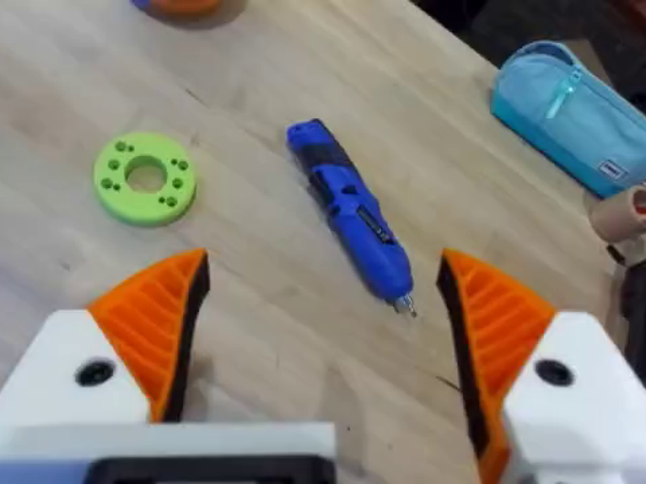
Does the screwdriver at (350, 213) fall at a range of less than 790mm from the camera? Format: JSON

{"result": true}

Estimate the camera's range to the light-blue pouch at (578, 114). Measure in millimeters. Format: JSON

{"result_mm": 609}

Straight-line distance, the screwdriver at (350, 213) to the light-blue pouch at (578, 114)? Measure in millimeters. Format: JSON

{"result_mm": 341}

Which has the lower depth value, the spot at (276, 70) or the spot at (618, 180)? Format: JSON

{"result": "spot at (276, 70)"}

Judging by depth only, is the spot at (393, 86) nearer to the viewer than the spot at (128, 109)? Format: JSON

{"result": false}

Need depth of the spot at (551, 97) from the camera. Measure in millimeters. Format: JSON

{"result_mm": 608}

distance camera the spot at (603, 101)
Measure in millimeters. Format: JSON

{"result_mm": 595}

